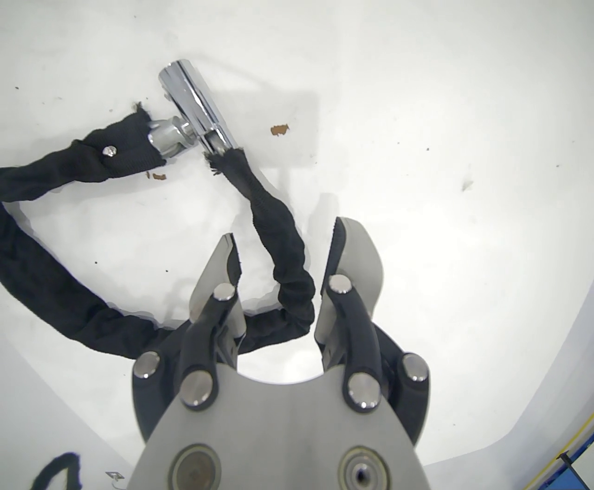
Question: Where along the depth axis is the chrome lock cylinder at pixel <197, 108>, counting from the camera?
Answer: About 11.4 centimetres.

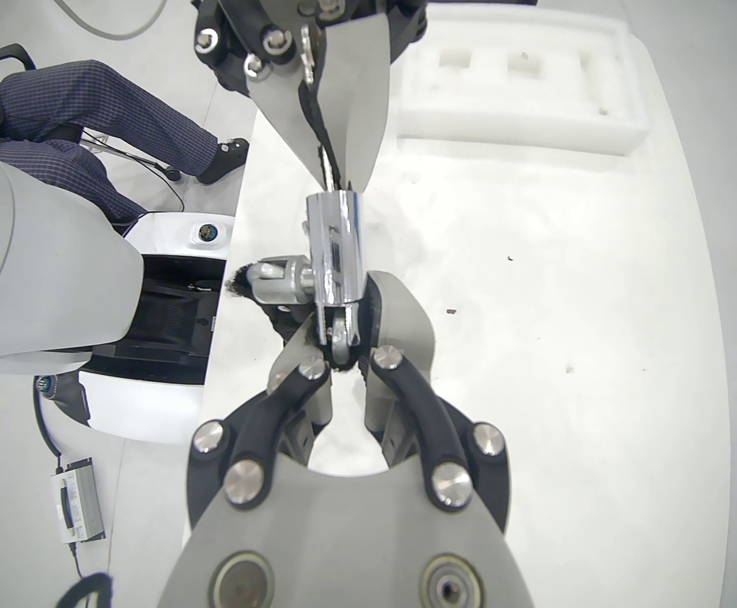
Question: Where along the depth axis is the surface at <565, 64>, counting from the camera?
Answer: About 32.1 centimetres.

